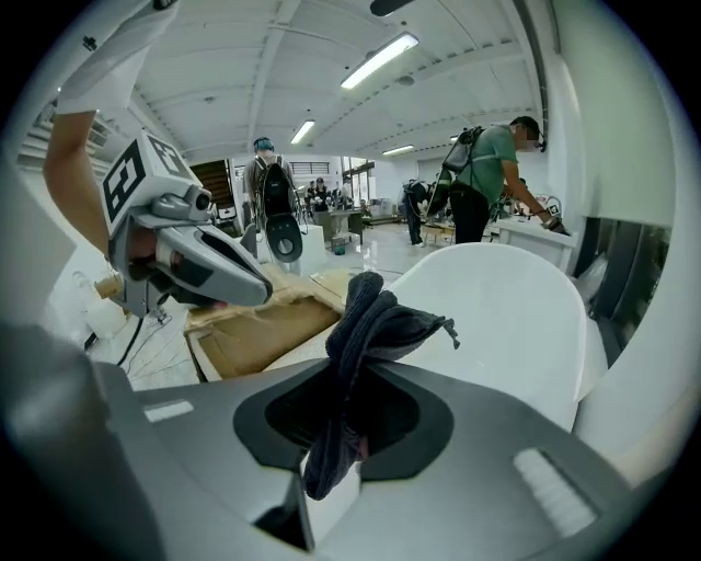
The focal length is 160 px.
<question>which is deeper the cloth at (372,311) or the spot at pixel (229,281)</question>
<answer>the spot at pixel (229,281)</answer>
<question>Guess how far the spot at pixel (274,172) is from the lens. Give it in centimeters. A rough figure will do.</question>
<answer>114 centimeters</answer>
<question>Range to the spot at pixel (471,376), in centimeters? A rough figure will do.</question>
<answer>60 centimeters</answer>
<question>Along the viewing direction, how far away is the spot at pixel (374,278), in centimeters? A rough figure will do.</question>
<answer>11 centimeters</answer>
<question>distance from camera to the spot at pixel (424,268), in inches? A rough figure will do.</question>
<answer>29 inches</answer>
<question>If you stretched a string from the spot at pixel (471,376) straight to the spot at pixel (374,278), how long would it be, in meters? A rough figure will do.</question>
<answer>0.86 meters</answer>
